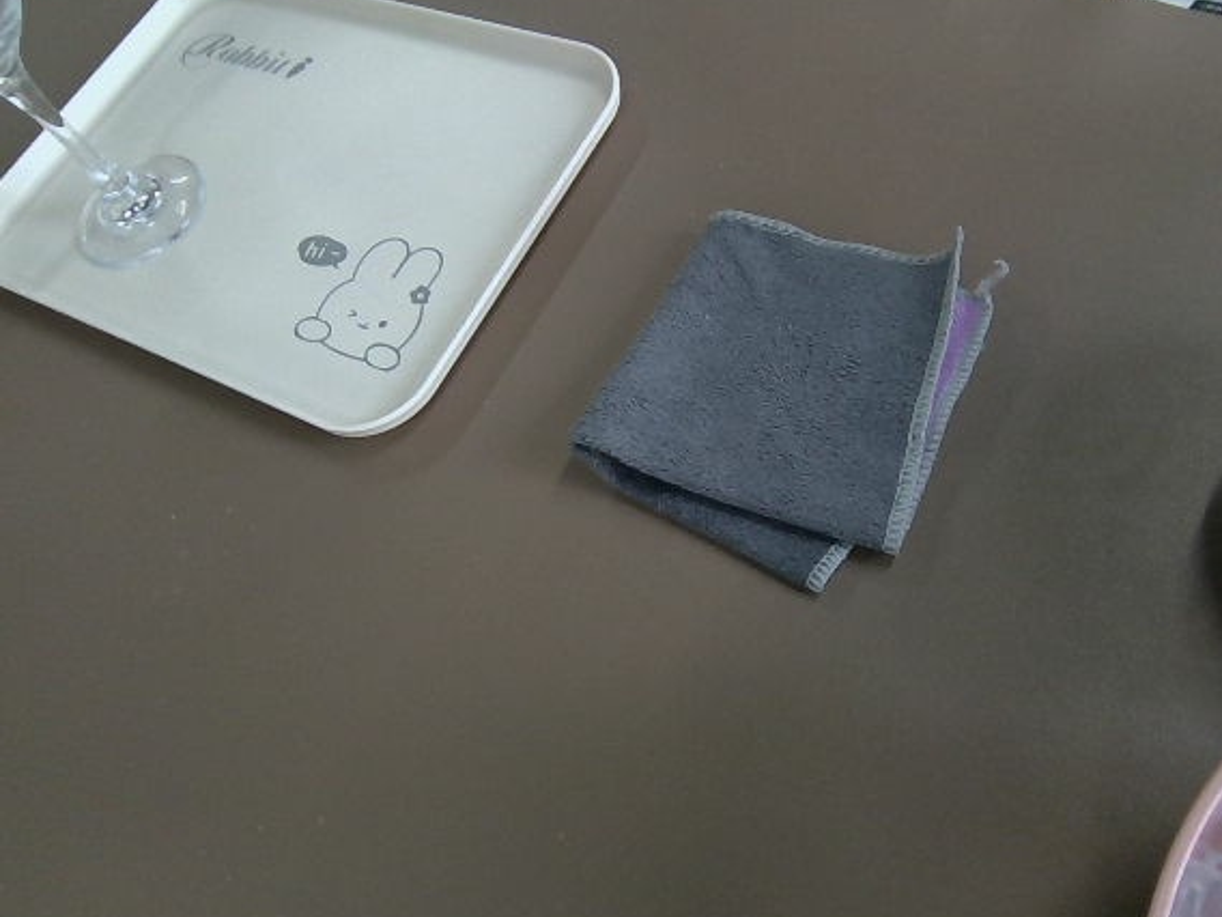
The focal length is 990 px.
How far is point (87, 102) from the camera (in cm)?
54.2
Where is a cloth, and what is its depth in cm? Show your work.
Location: (777, 407)
Edges: (665, 296), (939, 441)
Size in pixels = sqrt((939 - 665)^2 + (441 - 296)^2) = 310 px
Actual size ≈ 12.1 cm
Distance from the camera = focal length * actual size / size in pixels = 990 * 12.1 / 310 = 38.6 cm
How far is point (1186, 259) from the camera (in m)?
0.370
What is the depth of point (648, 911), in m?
0.312
